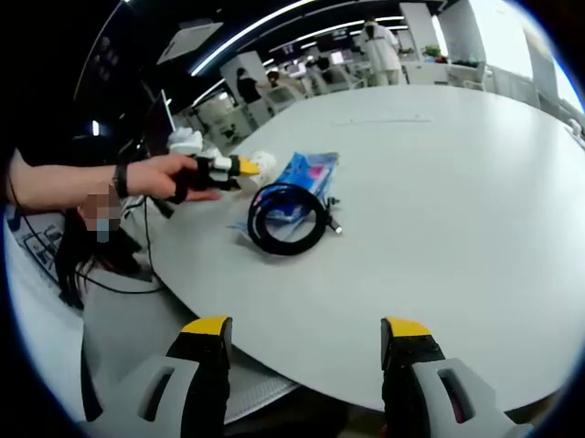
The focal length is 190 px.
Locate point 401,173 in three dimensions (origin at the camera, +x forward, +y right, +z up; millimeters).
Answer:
(276, 164, 87)

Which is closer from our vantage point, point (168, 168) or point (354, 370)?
point (354, 370)

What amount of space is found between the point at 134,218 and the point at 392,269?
6.395ft

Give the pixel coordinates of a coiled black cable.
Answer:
(284, 220)

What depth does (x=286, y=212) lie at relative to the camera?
285 mm

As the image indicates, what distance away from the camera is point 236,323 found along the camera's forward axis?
21.0cm

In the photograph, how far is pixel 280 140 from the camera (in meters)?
0.600

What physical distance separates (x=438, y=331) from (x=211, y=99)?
17.811ft

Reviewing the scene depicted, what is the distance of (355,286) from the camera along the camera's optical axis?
0.191 metres

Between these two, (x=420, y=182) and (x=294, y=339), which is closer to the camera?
(x=294, y=339)

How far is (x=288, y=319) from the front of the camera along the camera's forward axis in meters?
0.193

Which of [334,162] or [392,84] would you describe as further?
[392,84]

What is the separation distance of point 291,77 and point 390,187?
3621mm

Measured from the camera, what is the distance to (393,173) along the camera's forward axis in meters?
0.284

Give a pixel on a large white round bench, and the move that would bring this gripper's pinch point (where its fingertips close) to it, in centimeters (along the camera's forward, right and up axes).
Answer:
(457,182), offset (9.0, 22.7, 12.3)

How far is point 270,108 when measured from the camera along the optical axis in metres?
2.987

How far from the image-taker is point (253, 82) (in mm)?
2622

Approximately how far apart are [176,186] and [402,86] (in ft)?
3.479

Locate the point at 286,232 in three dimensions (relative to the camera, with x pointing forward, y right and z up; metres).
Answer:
(0.274, -0.020, -0.007)
